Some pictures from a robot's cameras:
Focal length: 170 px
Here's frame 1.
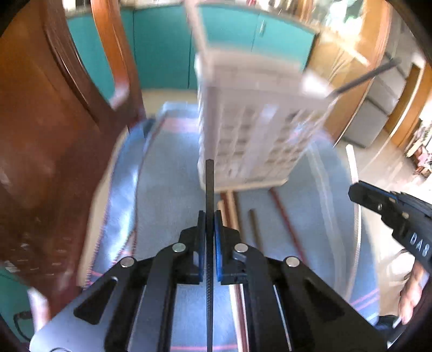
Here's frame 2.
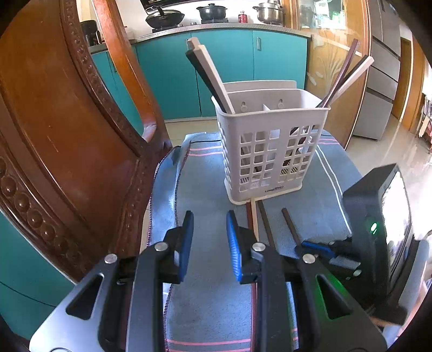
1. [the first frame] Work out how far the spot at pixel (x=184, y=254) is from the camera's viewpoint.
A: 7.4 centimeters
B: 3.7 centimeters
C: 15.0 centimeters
A: 7.4 centimeters
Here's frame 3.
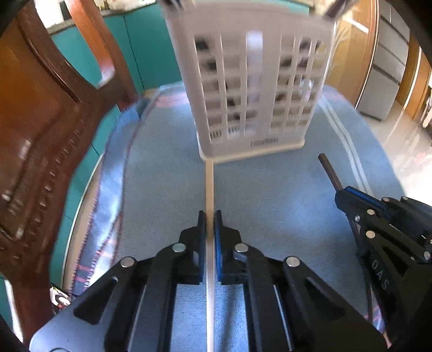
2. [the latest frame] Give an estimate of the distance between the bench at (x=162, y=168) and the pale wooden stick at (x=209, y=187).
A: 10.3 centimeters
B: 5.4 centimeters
B: 5.4 centimeters
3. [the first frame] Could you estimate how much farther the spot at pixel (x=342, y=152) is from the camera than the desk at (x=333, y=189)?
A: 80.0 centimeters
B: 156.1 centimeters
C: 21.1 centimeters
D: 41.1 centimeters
A: 80.0 centimeters
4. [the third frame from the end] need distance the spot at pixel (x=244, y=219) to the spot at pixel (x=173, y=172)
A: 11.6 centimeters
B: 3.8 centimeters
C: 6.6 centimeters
A: 11.6 centimeters
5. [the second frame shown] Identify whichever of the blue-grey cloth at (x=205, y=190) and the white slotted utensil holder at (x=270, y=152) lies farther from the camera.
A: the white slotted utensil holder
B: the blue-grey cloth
B: the blue-grey cloth
